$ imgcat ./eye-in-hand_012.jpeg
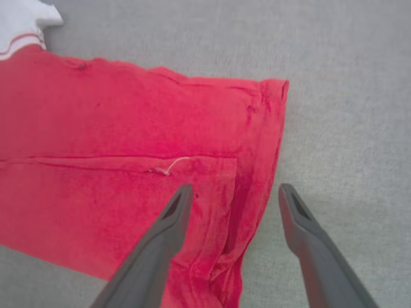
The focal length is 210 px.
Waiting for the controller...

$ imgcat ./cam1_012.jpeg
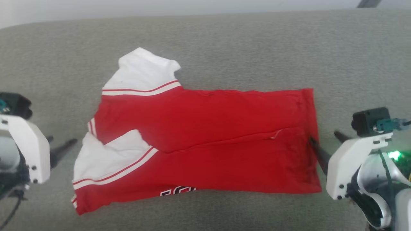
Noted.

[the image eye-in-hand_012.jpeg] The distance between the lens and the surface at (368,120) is eighteen centimetres.
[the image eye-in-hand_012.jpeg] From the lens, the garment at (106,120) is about twenty-one centimetres away.
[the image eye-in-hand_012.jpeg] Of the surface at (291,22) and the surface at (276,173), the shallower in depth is the surface at (276,173).
